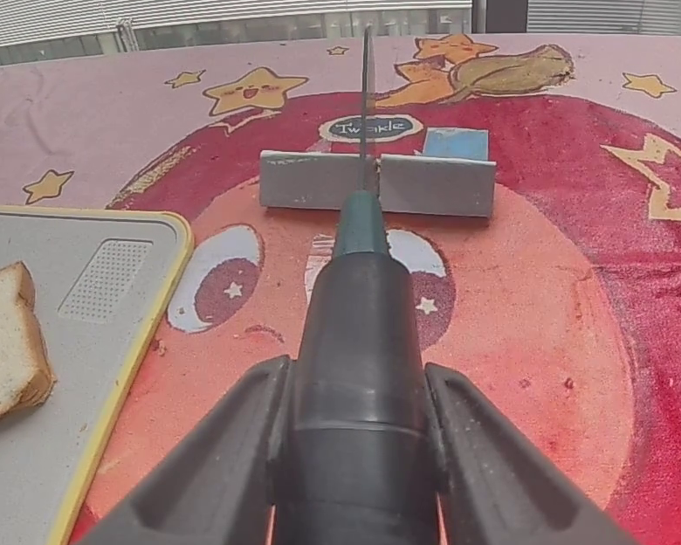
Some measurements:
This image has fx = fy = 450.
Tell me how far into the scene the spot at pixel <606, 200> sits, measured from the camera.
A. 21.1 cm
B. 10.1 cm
A.

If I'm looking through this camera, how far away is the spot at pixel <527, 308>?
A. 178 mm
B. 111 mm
A.

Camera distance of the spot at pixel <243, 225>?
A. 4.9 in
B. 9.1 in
B.

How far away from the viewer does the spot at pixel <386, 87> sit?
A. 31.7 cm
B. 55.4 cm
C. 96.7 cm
A.

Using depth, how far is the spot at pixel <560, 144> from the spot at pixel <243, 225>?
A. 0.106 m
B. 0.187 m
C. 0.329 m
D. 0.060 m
B.

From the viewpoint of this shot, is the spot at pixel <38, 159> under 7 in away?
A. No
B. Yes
A.

